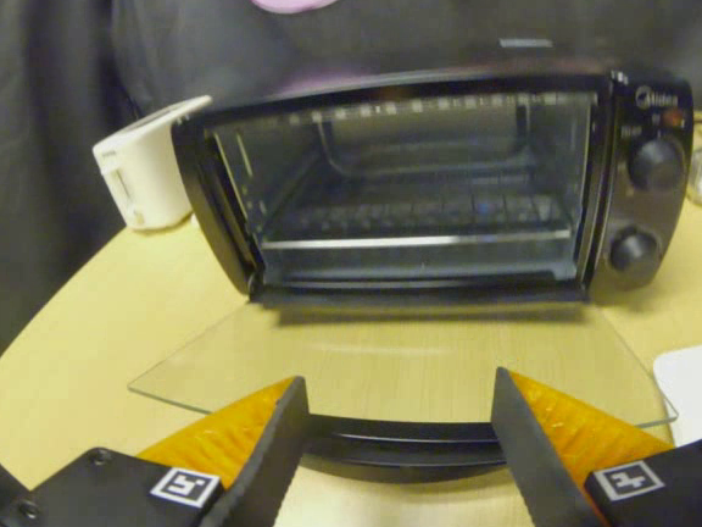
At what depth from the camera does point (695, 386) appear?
177 mm

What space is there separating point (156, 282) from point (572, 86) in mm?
456

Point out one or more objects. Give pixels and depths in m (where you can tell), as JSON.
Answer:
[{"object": "white plate", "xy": [692, 378], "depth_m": 0.183}, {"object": "white appliance", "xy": [146, 167], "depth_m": 0.477}, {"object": "toaster oven", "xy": [430, 183]}]

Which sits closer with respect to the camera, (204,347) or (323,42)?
(204,347)

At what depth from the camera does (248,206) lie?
0.30 metres

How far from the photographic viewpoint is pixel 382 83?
195 millimetres

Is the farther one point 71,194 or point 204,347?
point 71,194

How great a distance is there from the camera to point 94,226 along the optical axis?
803 millimetres

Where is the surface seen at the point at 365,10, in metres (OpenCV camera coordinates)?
(0.007, -0.498, 0.562)

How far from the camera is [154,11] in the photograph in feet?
2.06

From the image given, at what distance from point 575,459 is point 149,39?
1006 mm

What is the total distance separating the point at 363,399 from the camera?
0.834 ft

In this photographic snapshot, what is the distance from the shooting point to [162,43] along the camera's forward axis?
68.1 centimetres

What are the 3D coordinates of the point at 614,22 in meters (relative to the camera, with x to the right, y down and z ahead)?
(0.430, -0.462, 0.441)

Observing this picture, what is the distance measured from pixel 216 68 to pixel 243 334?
672 mm

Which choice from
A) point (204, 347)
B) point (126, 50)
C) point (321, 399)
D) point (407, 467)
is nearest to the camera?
point (407, 467)

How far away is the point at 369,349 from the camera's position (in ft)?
0.96

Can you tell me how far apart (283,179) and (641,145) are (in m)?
0.29
